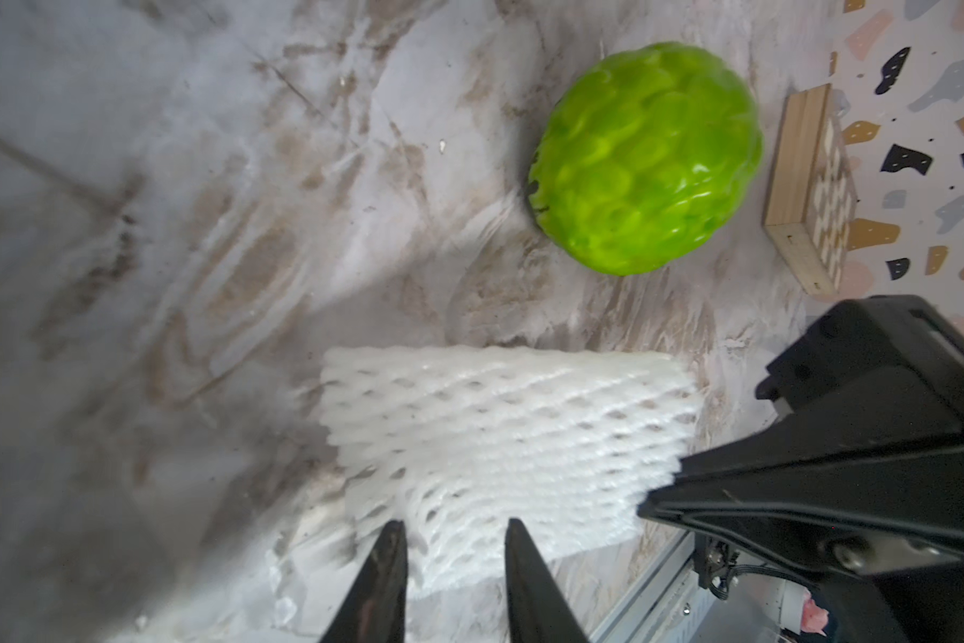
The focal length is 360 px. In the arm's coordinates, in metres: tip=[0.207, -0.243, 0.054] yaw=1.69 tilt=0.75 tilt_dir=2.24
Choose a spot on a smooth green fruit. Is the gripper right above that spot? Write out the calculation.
Smooth green fruit: at (648, 152)
Going straight down, the gripper lands at: (431, 515)
Error right in the image ~ 0.060 m
Error up in the image ~ 0.100 m
Image right, in the arm's axes = (cos(yaw), sin(yaw)) = (cos(1.69), sin(1.69)) = (-0.119, 0.993)
Image up, in the arm's axes = (-sin(yaw), cos(yaw)) = (-0.993, -0.119)
Move = error right * image right + error up * image up = 0.060 * (-0.119, 0.993) + 0.100 * (-0.993, -0.119) = (-0.106, 0.048) m
Goal = tip + move = (0.207, -0.243) + (-0.106, 0.048) = (0.101, -0.195) m
Distance to move = sqrt((-0.106)**2 + 0.048**2) = 0.116 m
Lined up (within 0.02 m)? 0.116 >= 0.02, so no
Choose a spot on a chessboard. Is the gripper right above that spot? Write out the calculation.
Chessboard: at (813, 195)
Going straight down, the gripper lands at: (431, 515)
Error right in the image ~ 0.399 m
Error up in the image ~ 0.142 m
Image right, in the arm's axes = (cos(yaw), sin(yaw)) = (cos(1.69), sin(1.69)) = (-0.119, 0.993)
Image up, in the arm's axes = (-sin(yaw), cos(yaw)) = (-0.993, -0.119)
Move = error right * image right + error up * image up = 0.399 * (-0.119, 0.993) + 0.142 * (-0.993, -0.119) = (-0.188, 0.379) m
Goal = tip + move = (0.207, -0.243) + (-0.188, 0.379) = (0.019, 0.136) m
Distance to move = sqrt((-0.188)**2 + 0.379**2) = 0.423 m
Lined up (within 0.02 m)? 0.423 >= 0.02, so no
